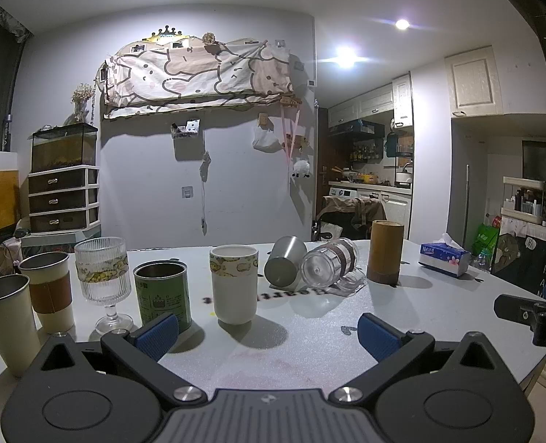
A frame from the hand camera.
### How far into the scene is the spot at pixel (136, 58), counting from the camera? Measure in cm. A rough figure will do.
~108 cm

### What's the depth to the spot at pixel (160, 198)? Measure in cm. A rough figure will do.
~126 cm

### How much more depth does the spot at pixel (240, 159) have than the spot at pixel (216, 290)? Measure in cm. A rough figure will do.
~99 cm

